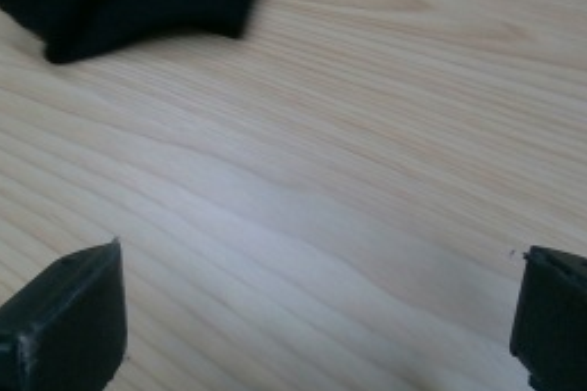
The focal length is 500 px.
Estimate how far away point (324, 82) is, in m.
0.17
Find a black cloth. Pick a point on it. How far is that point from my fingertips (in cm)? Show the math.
Where the fingertips would meet: at (309, 278), depth ≈ 11.2 cm
Black cloth: at (92, 14), depth ≈ 18.7 cm
Ahead = object depth - fingertip depth = 18.7 - 11.2 = 7.5 cm
Right of the fingertips ≈ -7.6 cm
Down from the fingertips ≈ -9.6 cm
Straight-line distance = sqrt(ahead^2 + right^2 + down^2) = sqrt(7.5^2 + (-7.6)^2 + (-9.6)^2) = 14.4 cm
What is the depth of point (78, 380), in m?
0.08
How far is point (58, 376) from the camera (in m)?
0.07
